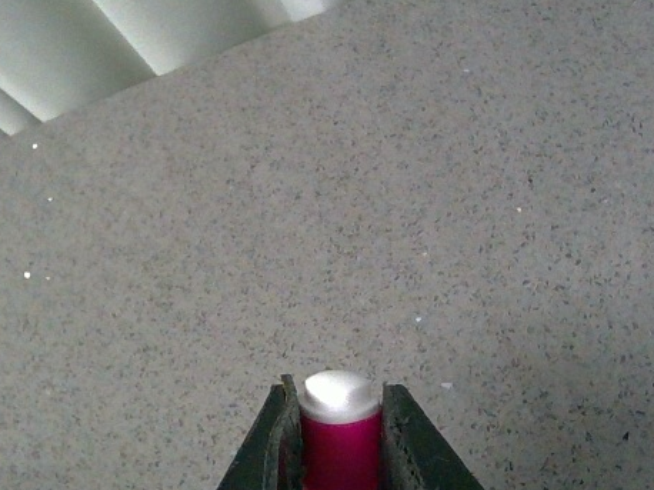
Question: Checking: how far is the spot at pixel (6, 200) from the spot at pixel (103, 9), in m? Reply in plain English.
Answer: Close to 0.184 m.

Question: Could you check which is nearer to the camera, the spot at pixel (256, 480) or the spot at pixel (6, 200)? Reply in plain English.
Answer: Looks like the spot at pixel (256, 480).

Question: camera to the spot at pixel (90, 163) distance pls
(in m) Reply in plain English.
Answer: About 0.458 m.

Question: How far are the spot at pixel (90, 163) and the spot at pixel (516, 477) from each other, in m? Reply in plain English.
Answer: Around 0.389 m, point to point.

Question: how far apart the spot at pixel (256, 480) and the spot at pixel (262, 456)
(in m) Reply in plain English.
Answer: Approximately 0.005 m.

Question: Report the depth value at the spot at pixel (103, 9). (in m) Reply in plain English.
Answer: Somewhere near 0.430 m.

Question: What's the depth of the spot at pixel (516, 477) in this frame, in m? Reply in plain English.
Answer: Roughly 0.227 m.

